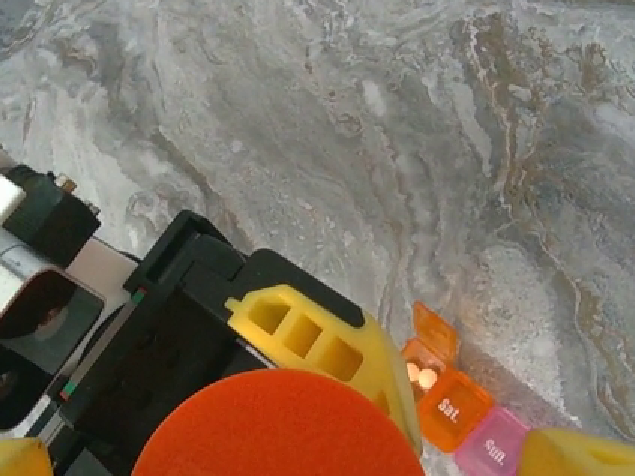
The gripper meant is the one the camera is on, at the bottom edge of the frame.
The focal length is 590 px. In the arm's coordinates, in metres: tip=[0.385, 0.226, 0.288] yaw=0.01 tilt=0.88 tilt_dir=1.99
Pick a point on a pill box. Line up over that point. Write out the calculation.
Pill box: at (469, 424)
Spot straight below the gripper: (284, 461)
Error right in the image ≈ -0.010 m (measured parallel to the ground, though from here the point appears right of the landing spot)
Error up in the image ≈ 0.013 m
Image right, in the arm's axes = (cos(yaw), sin(yaw)) = (cos(0.01), sin(0.01)) = (1.000, 0.010)
Image up, in the arm's axes = (-sin(yaw), cos(yaw)) = (-0.010, 1.000)
Move = error right * image right + error up * image up = -0.010 * (1.000, 0.010) + 0.013 * (-0.010, 1.000) = (-0.010, 0.013) m
Goal = tip + move = (0.385, 0.226) + (-0.010, 0.013) = (0.375, 0.239) m
Length of the move = sqrt((-0.010)^2 + 0.013^2) = 0.016 m
Lined up before the move (within 0.02 m)? 0.016 < 0.02, so yes
